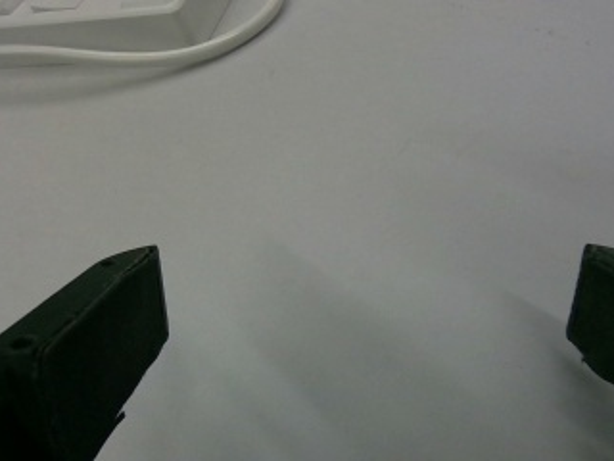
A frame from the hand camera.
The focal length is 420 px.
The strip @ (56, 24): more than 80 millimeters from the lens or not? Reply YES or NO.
YES
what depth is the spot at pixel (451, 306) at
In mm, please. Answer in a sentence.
The distance between the lens and the spot at pixel (451, 306) is 110 millimeters.
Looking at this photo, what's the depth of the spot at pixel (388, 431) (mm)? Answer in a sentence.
The z-distance from the camera to the spot at pixel (388, 431) is 98 millimeters.
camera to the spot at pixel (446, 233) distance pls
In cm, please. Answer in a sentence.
The spot at pixel (446, 233) sits 12.3 centimeters from the camera.
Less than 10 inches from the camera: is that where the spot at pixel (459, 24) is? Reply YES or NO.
YES
